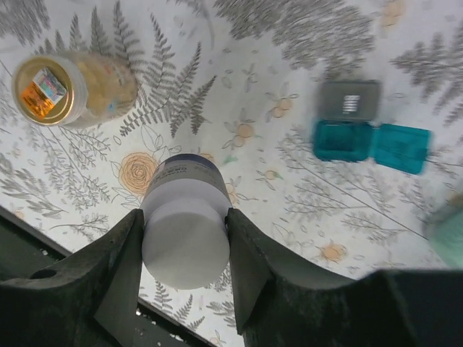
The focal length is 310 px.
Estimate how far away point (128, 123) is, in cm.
27.0
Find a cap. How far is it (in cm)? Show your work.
Position in the image: (185, 243)
Endpoints: (185, 198), (185, 288)
Size in the image = 288 − 198 = 90 px
Actual size ≈ 4.0 cm
Depth = focal length × actual size ÷ size in the image = 310 × 4.0 ÷ 90 = 13.8 cm
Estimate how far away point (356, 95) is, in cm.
21.6
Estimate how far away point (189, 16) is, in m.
0.239
